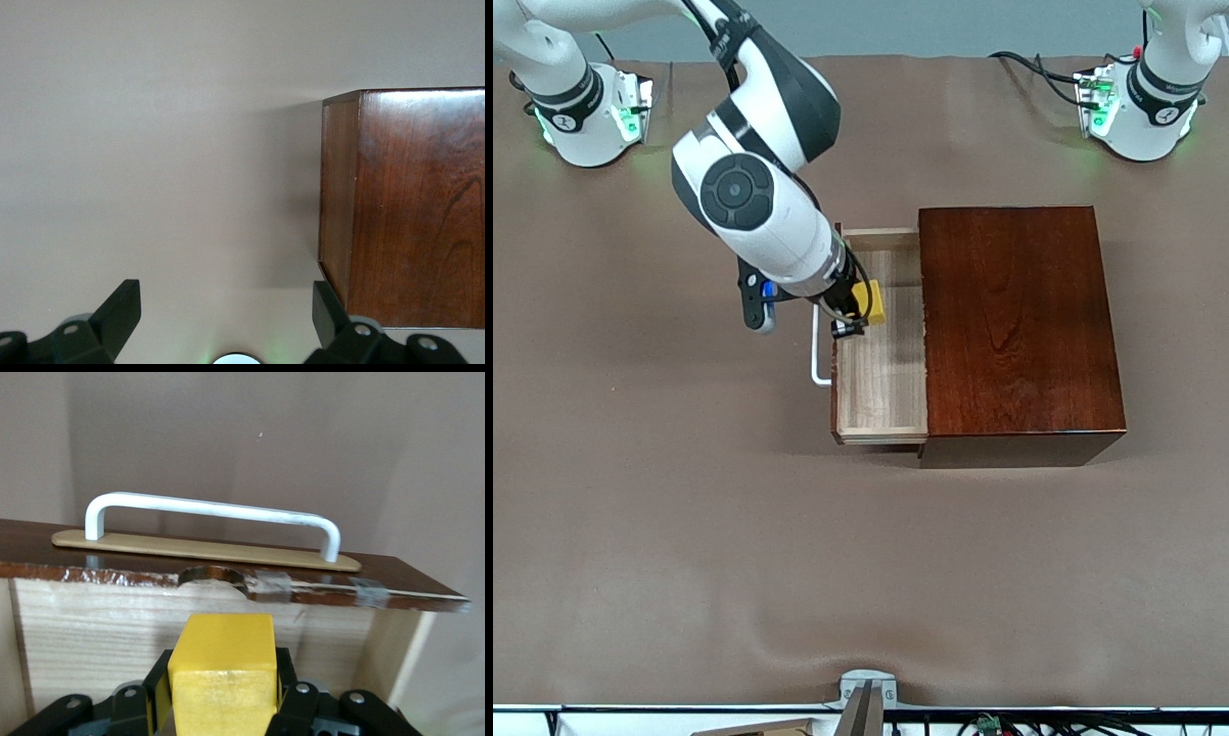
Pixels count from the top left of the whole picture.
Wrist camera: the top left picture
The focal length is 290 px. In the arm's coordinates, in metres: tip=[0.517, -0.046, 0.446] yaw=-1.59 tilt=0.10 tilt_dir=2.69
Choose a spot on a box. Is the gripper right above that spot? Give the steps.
Box: at (409, 205)
Where the gripper would land: (249, 175)
Gap right in the image ≈ 0.222 m
Gap up in the image ≈ -0.012 m
Image right, in the arm's axes = (cos(yaw), sin(yaw)) = (cos(-1.59), sin(-1.59)) = (-0.019, -1.000)
Image up, in the arm's axes = (-sin(yaw), cos(yaw)) = (1.000, -0.019)
Move = gap right × image right + gap up × image up = 0.222 × (-0.019, -1.000) + (-0.012) × (1.000, -0.019) = (-0.016, -0.222) m
Goal = tip + move = (0.517, -0.046) + (-0.016, -0.222) = (0.501, -0.268) m
Distance to move = √((-0.016)² + (-0.222)²) = 0.223 m
Lined up (within 0.02 m)? 0.223 ≥ 0.02, so no
